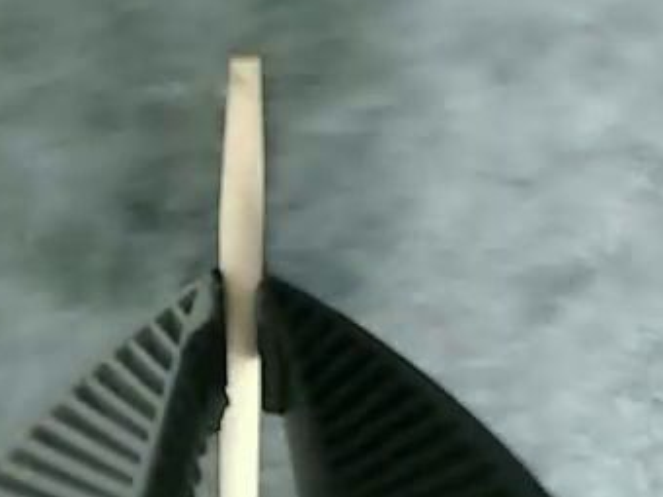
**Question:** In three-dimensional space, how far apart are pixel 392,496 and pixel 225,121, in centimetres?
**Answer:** Approximately 4.9 centimetres

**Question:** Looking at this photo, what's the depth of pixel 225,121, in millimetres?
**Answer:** Approximately 109 millimetres

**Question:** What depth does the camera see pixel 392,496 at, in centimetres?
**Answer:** Approximately 8.9 centimetres

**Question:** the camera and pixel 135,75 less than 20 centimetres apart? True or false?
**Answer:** True

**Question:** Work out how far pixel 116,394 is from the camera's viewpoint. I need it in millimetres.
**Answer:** Approximately 100 millimetres

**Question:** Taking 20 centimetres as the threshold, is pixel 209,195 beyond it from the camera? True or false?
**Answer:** False

